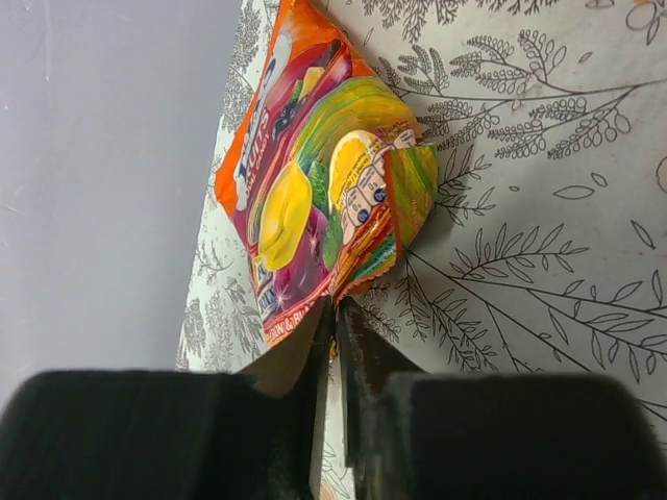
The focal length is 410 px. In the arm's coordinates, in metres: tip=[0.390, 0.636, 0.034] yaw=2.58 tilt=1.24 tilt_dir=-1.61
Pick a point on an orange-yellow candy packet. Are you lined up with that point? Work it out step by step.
Orange-yellow candy packet: at (314, 177)
Where the gripper would land if lowered straight down: (335, 305)
Error right in the picture ≈ 0.003 m
Error up in the picture ≈ 0.046 m
Picture right, in the arm's axes = (cos(yaw), sin(yaw)) = (cos(2.58), sin(2.58)) = (-0.846, 0.533)
Picture up, in the arm's axes = (-sin(yaw), cos(yaw)) = (-0.533, -0.846)
Move = error right · picture right + error up · picture up = 0.003 · (-0.846, 0.533) + 0.046 · (-0.533, -0.846) = (-0.027, -0.037) m
Goal = tip + move = (0.390, 0.636) + (-0.027, -0.037) = (0.363, 0.599) m
Distance to move = √((-0.027)² + (-0.037)²) = 0.046 m
Lined up (within 0.02 m)? 0.046 ≥ 0.02, so no
